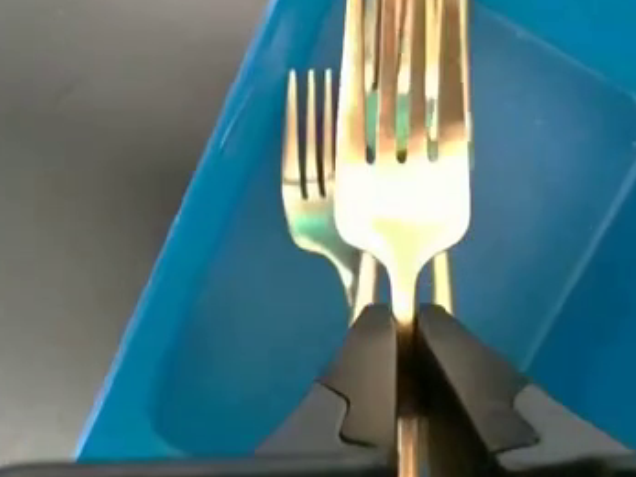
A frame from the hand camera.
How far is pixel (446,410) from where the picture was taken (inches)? 3.1 in
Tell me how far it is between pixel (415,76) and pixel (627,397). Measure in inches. 4.2 in
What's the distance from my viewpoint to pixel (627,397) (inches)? 6.0 in
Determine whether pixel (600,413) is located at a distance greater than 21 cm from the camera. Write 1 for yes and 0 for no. 0
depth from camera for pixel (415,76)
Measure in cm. 10.9 cm
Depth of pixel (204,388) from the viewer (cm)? 19.2 cm
